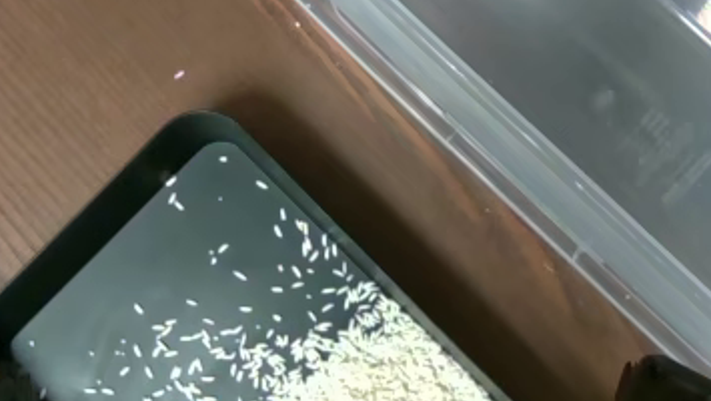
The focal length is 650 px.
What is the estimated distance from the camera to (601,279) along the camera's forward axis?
328 mm

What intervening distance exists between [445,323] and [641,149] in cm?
13.0

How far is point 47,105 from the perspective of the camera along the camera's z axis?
32.9 centimetres

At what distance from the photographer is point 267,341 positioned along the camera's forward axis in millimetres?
322

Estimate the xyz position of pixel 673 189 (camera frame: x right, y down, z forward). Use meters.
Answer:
(0.157, -0.006, 0.328)

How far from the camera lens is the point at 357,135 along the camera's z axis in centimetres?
32.9

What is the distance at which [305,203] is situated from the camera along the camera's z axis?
1.059 feet

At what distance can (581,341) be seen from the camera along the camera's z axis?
12.88 inches

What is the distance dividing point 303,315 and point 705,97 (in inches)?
8.97

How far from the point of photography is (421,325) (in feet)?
1.06

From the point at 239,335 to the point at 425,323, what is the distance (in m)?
0.09

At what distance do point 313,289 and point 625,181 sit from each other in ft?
0.54

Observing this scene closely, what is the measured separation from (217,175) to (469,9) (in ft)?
0.50

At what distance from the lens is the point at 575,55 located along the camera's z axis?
33.0cm

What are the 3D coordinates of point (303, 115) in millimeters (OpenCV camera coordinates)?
(-27, -44, 329)

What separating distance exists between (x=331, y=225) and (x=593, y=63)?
0.15 meters

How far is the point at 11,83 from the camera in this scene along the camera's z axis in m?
0.33

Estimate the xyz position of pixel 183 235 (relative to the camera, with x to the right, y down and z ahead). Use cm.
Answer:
(-8.6, 1.7, 32.3)
